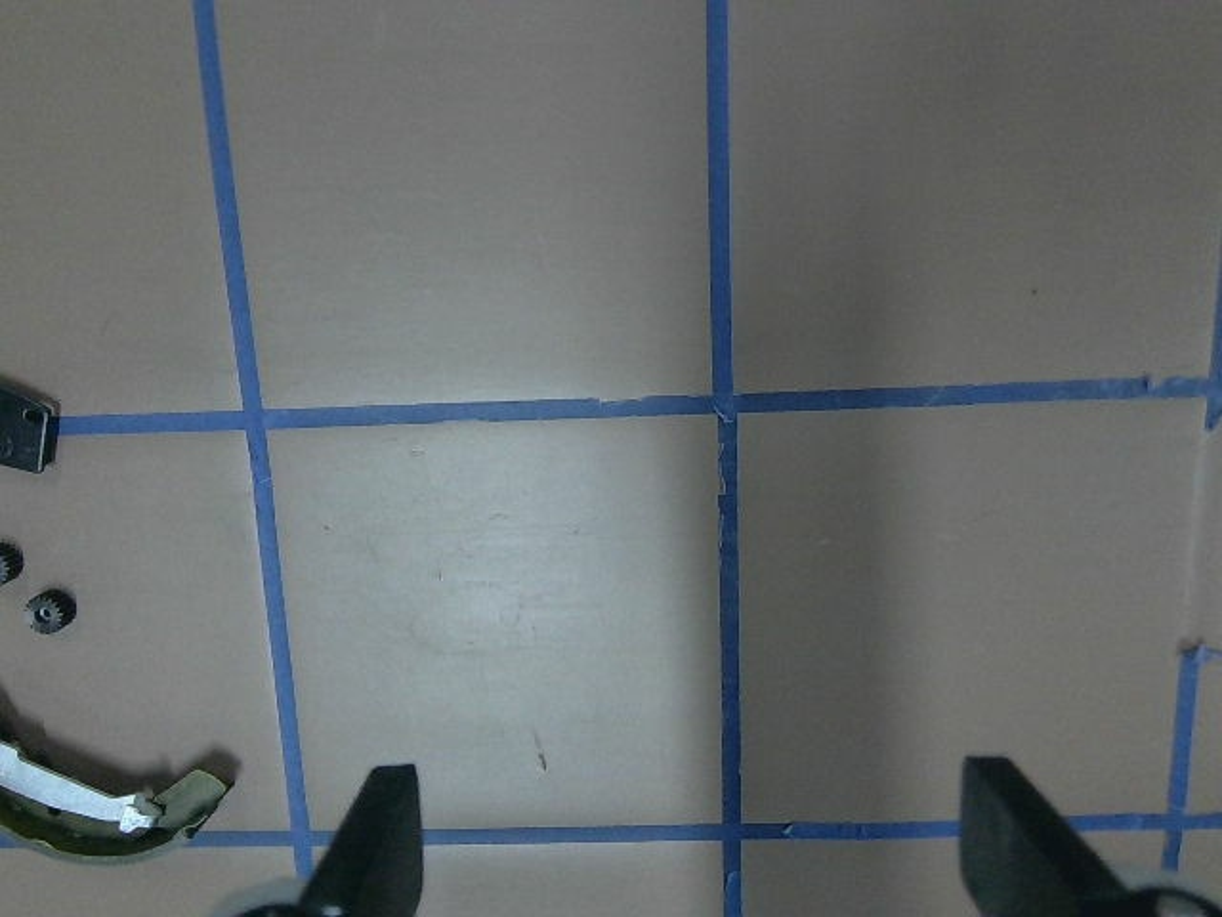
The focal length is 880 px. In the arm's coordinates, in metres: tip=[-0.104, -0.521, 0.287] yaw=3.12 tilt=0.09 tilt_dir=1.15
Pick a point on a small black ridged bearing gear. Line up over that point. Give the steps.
Small black ridged bearing gear: pixel (52, 610)
Spot straight below the gripper: (660, 467)
Offset right in the image ≈ -0.321 m
Offset up in the image ≈ -0.074 m
Image right, in the arm's axes = (cos(yaw), sin(yaw)) = (cos(3.12), sin(3.12)) = (-1.000, 0.022)
Image up, in the arm's axes = (-sin(yaw), cos(yaw)) = (-0.022, -1.000)
Move = offset right × image right + offset up × image up = -0.321 × (-1.000, 0.022) + (-0.074) × (-0.022, -1.000) = (0.323, 0.067) m
Target = tip + move = (-0.104, -0.521) + (0.323, 0.067) = (0.219, -0.454) m
Distance to move = √(0.323² + 0.067²) = 0.330 m
Lined up before moving (within 0.02 m)? 0.330 ≥ 0.02, so no
